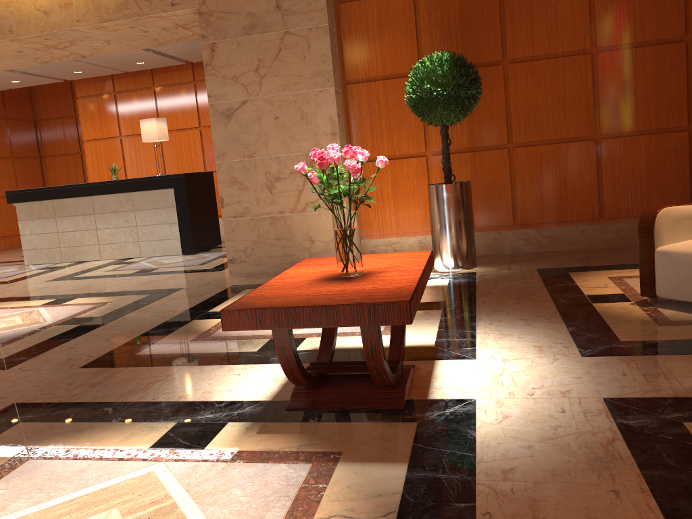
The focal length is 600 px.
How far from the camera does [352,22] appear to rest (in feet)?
19.7

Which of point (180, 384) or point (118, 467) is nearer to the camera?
point (118, 467)

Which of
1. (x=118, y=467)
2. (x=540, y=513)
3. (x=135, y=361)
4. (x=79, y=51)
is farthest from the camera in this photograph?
(x=79, y=51)

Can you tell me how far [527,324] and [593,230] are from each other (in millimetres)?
2708

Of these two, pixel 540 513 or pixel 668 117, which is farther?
pixel 668 117

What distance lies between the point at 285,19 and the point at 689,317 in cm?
435

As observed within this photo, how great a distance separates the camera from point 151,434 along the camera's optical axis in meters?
2.50

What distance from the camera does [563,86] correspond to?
5.67m

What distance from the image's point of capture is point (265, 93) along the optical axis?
5.96 metres

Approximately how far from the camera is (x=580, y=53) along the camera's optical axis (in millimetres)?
5616

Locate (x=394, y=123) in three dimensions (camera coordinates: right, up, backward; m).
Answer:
(0.49, 1.13, -6.05)

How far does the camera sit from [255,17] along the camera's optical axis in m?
5.88

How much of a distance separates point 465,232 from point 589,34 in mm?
2204

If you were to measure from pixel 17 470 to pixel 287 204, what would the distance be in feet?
13.2

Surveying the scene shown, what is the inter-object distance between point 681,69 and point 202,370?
16.2ft

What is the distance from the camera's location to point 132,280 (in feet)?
21.9

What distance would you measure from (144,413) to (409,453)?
129cm

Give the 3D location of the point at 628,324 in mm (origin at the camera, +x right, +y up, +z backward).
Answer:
(1579, -498, -3343)

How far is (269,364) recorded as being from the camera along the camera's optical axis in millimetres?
3255

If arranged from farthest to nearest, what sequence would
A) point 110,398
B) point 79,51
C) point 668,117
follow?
point 79,51 > point 668,117 > point 110,398

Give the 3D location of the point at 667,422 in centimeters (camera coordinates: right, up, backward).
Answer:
(116, -68, -216)

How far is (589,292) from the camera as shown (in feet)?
13.6

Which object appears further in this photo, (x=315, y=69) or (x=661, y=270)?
(x=315, y=69)
